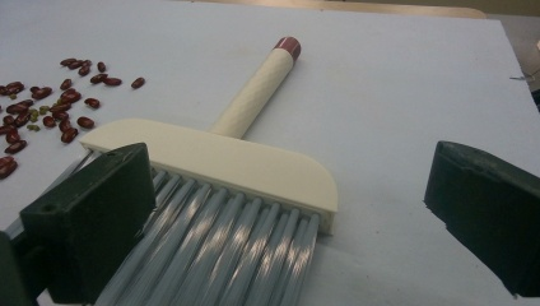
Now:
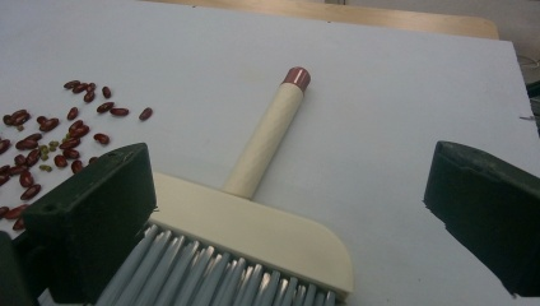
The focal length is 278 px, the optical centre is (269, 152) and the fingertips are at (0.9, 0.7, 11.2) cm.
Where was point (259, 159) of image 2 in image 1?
[246, 109]
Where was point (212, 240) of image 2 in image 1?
[193, 171]
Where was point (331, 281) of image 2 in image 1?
[315, 202]
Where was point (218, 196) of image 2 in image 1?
[203, 135]
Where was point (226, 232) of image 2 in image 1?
[207, 164]
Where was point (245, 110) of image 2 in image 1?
[236, 77]
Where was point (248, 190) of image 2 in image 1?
[235, 135]
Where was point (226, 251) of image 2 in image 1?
[205, 183]
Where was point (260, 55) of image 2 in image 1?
[253, 35]
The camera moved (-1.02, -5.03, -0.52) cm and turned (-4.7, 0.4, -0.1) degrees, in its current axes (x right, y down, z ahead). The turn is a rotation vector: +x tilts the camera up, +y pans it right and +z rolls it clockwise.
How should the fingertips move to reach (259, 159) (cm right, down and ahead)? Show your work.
Same point in image 1: (246, 109)
Lens distortion: small
With the camera's turn undone = (246, 109) rotated by (4.7, -0.4, 0.1) degrees = (244, 85)
Shift in y = 85 - 159 = -74 px
Pixels from centre = 85 - 152 = -67 px
Depth = (focal length * move down - pixels from centre * move ahead) / shift = (278 * (-5.03) - (-67) * (-0.52)) / (-74) = (-1398.34 - 34.84) / (-74) = -1433.18 / (-74) = 19.4 cm
Right of the camera = (x - centre x) * depth / focal length = (259 - 269) * 19.4 / 278 = -0.7 cm
Down from the camera = (y - centre y) * depth / focal length = (159 - 152) * 19.4 / 278 = 0.5 cm
Offset = (right, down, depth) - fingertips = (-0.7, 0.5, 19.4) - (0.9, 0.7, 11.2) = (-1.6, -0.2, 8.2) cm
Between the fingers? no
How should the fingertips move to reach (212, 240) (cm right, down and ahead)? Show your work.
Same point in image 1: (193, 171)
Lens distortion: small
With the camera's turn undone = (193, 171) rotated by (4.7, -0.4, 0.1) degrees = (191, 148)
Shift in y = 148 - 240 = -92 px
Pixels from centre = 148 - 152 = -4 px
Depth = (focal length * move down - pixels from centre * move ahead) / shift = (278 * (-5.03) - (-4) * (-0.52)) / (-92) = (-1398.34 - 2.08) / (-92) = -1400.42 / (-92) = 15.2 cm
Right of the camera = (x - centre x) * depth / focal length = (212 - 269) * 15.2 / 278 = -3.1 cm
Down from the camera = (y - centre y) * depth / focal length = (240 - 152) * 15.2 / 278 = 4.8 cm
Offset = (right, down, depth) - fingertips = (-3.1, 4.8, 15.2) - (0.9, 0.7, 11.2) = (-4.0, 4.1, 4.0) cm
Between the fingers? no
